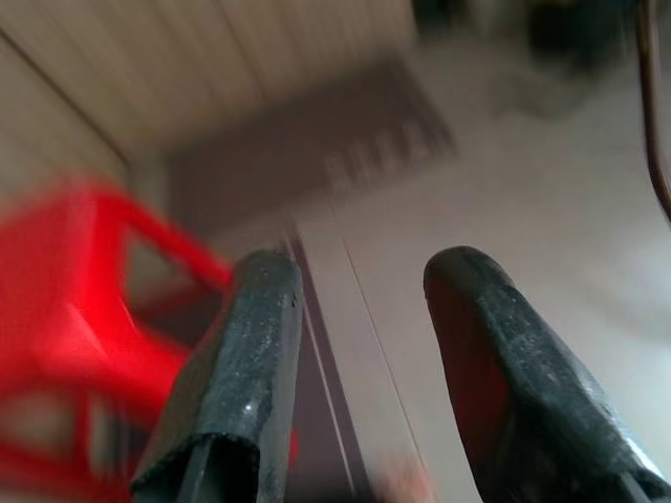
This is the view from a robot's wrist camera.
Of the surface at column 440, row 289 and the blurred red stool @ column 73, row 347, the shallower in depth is the surface at column 440, row 289.
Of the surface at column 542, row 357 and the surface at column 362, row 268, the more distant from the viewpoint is the surface at column 362, row 268.
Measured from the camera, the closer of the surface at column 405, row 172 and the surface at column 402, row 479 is the surface at column 402, row 479.
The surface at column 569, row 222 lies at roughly 81.7 centimeters from the camera.
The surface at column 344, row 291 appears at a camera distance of 86.9 centimeters.
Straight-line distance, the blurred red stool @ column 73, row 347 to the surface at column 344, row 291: 56.2 centimeters.
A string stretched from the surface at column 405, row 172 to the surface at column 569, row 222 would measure 35.6 centimeters.
